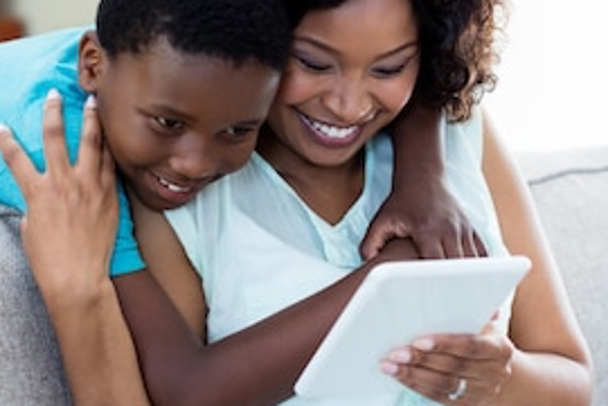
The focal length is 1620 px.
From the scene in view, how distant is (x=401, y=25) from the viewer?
137cm

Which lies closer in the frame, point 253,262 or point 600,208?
point 253,262

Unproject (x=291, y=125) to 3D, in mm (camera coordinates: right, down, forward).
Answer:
(-11, -67, 1391)

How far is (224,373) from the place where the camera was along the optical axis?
1311 mm

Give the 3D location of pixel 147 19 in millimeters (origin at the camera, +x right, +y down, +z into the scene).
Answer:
(-120, -141, 1238)

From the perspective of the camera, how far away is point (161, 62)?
4.03 ft

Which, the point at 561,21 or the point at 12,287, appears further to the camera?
the point at 561,21

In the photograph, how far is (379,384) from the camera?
53.3 inches

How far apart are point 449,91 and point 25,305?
43 centimetres

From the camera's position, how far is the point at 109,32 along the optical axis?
1282 mm

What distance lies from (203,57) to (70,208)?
0.54 feet

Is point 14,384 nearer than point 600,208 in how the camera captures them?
Yes

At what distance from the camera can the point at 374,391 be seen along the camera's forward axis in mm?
1390

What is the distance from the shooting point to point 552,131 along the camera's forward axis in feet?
10.3

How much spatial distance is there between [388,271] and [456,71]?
0.36m

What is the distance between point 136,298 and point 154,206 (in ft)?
0.27

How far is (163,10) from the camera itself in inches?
48.4

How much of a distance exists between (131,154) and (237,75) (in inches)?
4.5

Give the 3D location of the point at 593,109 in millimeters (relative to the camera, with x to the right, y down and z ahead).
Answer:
(574, -185, 3200)

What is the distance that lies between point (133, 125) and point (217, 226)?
0.19 meters

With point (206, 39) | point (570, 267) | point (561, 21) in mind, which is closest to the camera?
point (206, 39)

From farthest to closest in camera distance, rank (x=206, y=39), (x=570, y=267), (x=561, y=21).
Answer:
(x=561, y=21)
(x=570, y=267)
(x=206, y=39)

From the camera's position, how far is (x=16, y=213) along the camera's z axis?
1446 mm
